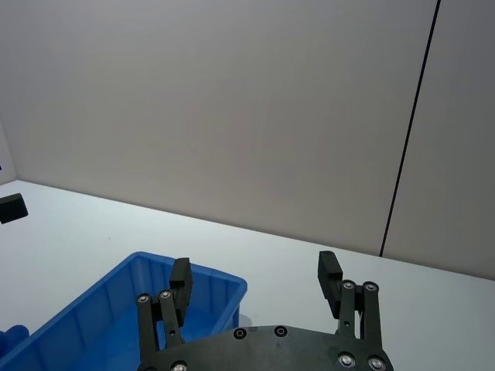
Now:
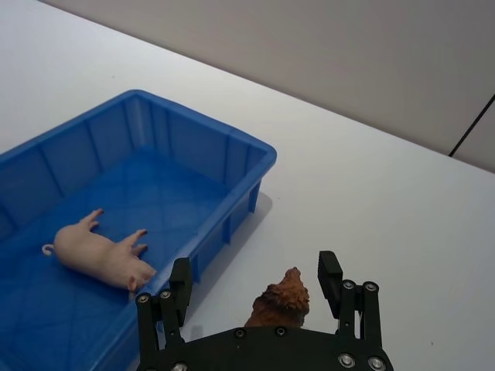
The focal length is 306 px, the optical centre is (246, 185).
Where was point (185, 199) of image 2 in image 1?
[183, 332]
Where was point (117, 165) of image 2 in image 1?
[124, 314]
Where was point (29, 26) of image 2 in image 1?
[35, 208]
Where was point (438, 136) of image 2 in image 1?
[367, 243]
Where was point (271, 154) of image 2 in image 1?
[243, 284]
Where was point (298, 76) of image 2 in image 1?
[254, 216]
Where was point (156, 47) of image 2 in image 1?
[140, 208]
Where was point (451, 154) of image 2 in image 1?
[381, 255]
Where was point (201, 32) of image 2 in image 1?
[176, 194]
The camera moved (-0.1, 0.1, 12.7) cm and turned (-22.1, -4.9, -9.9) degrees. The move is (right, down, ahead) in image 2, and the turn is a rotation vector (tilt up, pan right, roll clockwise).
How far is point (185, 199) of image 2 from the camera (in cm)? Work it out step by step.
Match in image 1: (183, 332)
Lens distortion: small
With the camera's turn undone = (183, 332) rotated by (22.1, 4.9, 9.9) degrees = (202, 194)
Disparity in x = 202 - 185 = 17 px
Pixels from centre = 202 - 246 = -44 px
Depth = (focal length × move right - pixels from centre × move ahead) / disparity = (306 × (-0.1) - (-44) × 12.7) / 17 = (-30.6 - (-558.8)) / 17 = 528.2 / 17 = 31.1 cm
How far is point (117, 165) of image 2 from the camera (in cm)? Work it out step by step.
Match in image 1: (124, 314)
Lens distortion: small
With the camera's turn undone = (124, 314) rotated by (22.1, 4.9, 9.9) degrees = (152, 170)
Disparity in x = 152 - 117 = 35 px
Pixels from centre = 152 - 246 = -94 px
Depth = (focal length × move right - pixels from centre × move ahead) / disparity = (306 × (-0.1) - (-94) × 12.7) / 35 = (-30.6 - (-1193.8)) / 35 = 1163.2 / 35 = 33.2 cm
